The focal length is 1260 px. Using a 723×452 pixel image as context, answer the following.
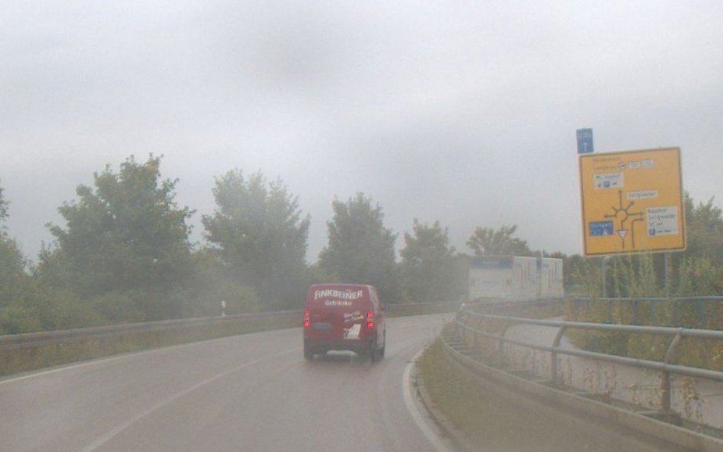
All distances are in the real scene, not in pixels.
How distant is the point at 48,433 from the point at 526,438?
5312 mm

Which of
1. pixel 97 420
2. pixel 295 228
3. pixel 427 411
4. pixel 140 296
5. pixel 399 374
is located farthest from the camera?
pixel 295 228

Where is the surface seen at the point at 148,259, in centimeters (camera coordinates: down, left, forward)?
(121, 819, 4799)

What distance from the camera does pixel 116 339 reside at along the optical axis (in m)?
36.9

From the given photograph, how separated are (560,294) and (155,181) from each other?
16565 millimetres

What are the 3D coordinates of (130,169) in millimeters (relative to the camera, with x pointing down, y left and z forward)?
(-2223, 9435, 51107)

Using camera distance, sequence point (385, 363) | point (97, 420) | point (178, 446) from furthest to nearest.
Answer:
1. point (385, 363)
2. point (97, 420)
3. point (178, 446)

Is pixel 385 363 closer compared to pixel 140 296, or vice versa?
pixel 385 363

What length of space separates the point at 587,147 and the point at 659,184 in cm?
300

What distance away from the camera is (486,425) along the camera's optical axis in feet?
46.2

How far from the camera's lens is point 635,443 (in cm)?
927

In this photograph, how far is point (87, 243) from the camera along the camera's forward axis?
4965 cm

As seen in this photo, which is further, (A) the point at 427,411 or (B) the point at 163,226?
(B) the point at 163,226

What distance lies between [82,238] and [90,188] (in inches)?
116

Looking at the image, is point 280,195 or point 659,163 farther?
point 280,195

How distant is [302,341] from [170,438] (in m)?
17.3

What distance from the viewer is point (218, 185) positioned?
68112 mm

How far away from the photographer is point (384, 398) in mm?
20646

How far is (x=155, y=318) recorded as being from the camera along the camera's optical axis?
47.7m

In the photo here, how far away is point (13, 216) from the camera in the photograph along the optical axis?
107ft

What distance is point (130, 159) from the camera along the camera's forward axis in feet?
169

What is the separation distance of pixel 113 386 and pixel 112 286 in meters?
27.7

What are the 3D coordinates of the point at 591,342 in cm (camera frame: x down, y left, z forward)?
(244, -496, 2806)
